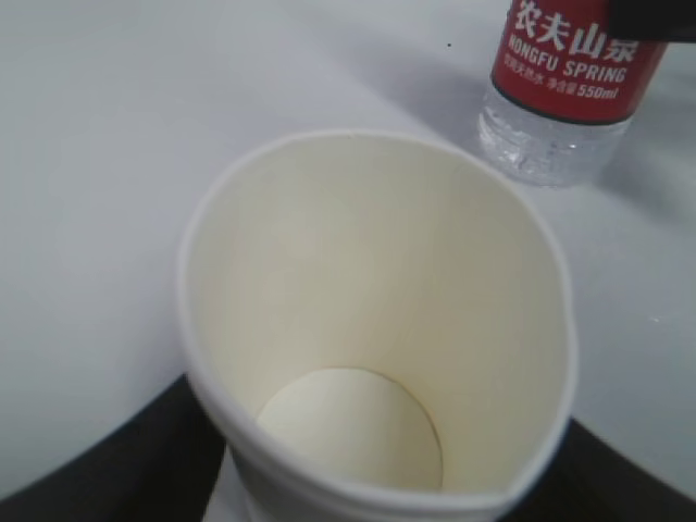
**Is point <450, 44> at a shallower depth than point <181, 74>? True or false?**
False

**Is point <133, 406> at a shallower depth than point <614, 474>? True or false?**
False

**Is point <663, 497> at a shallower depth than point <203, 486>? True or false?**
True

**Estimate the camera's range to point <682, 451>. Give it in centimeters.**
15.1

**how far point <133, 406> from point <450, 44>
Give it in centimeters.**
29.0

